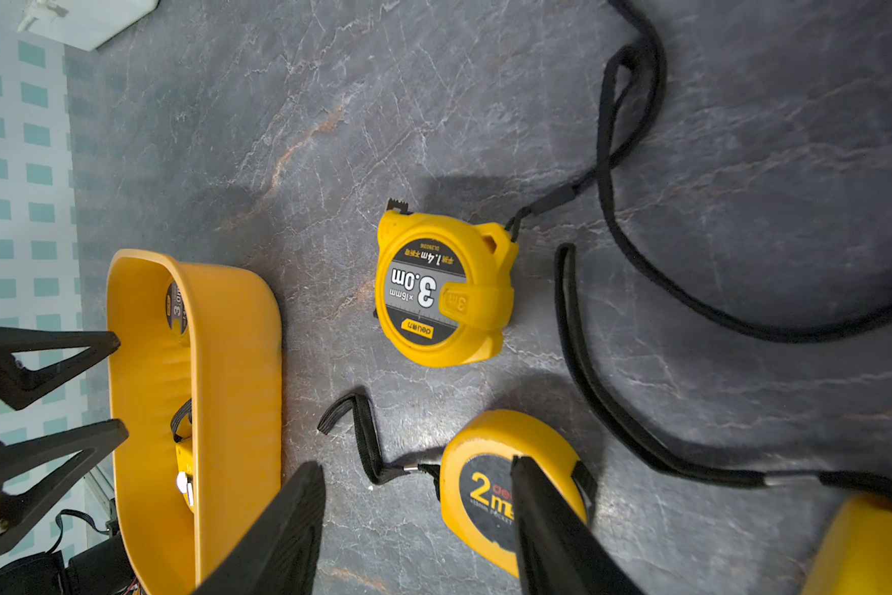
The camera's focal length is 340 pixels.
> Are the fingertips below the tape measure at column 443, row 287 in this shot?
yes
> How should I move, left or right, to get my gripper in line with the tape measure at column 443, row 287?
right
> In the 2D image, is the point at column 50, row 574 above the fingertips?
no
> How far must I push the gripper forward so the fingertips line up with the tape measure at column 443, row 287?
57 mm
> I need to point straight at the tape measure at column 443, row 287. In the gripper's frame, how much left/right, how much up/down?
right by 10 mm / up by 31 mm
